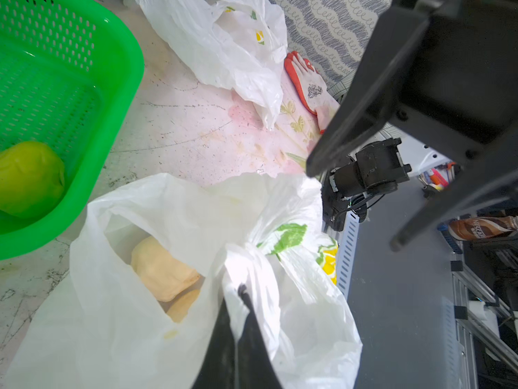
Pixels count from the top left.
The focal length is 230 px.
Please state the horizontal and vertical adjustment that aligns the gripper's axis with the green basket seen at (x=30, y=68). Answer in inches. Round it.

Go 10 in to the left and 3 in up.

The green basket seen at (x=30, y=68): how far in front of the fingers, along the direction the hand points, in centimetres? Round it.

About 26 cm.

